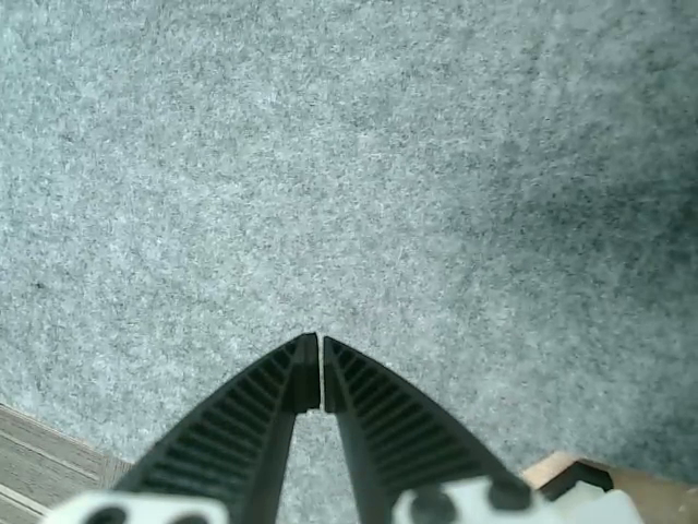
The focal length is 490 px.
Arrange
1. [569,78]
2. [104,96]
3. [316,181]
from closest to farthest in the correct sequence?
1. [569,78]
2. [316,181]
3. [104,96]

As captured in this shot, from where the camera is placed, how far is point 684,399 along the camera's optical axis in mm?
191

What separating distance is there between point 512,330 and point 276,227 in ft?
0.371

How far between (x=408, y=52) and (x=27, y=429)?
140.7 centimetres

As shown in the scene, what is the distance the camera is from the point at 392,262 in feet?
0.708

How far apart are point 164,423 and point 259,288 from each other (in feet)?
0.304

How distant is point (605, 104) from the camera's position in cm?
18.7

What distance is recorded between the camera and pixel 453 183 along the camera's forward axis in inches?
8.08

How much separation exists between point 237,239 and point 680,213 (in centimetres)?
18.4

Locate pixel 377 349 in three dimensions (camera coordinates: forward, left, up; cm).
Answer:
(22.3, -1.4, -3.9)

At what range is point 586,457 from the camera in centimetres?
20.0

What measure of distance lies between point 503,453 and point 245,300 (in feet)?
0.439

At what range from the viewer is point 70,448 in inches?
46.37

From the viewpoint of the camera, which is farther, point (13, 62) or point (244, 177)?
point (13, 62)

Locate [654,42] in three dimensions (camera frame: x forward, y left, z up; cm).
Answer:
(18.0, -11.3, 8.1)

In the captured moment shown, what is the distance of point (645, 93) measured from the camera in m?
0.183

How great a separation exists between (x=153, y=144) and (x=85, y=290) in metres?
0.088

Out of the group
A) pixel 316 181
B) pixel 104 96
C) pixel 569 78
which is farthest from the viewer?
pixel 104 96

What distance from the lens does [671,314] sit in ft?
0.619

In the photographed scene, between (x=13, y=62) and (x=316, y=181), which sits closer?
(x=316, y=181)

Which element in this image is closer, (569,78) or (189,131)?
(569,78)

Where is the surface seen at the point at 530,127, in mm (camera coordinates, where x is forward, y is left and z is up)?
(195, -72, 53)

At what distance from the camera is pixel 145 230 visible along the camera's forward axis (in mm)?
249
